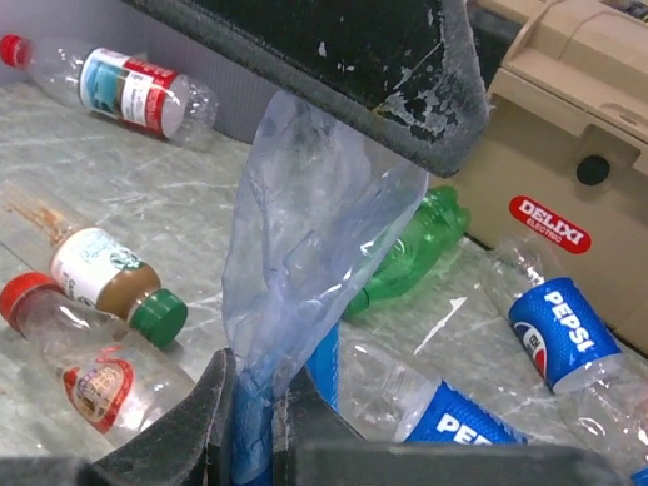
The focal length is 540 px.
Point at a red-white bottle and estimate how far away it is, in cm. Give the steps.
Pixel: (94, 78)
Endpoints: (97, 112), (117, 53)
Apparent span = √((117 - 97)² + (112 - 53)²) = 62 px
Real span ≈ 6.0 cm
Depth = focal length × real span / apparent span = 540 × 6.0 / 62 = 52.3 cm
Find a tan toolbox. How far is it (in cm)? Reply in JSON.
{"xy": [639, 159], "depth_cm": 39.5}
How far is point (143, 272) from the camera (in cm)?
37.0
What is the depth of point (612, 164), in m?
0.427
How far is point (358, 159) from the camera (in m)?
0.110
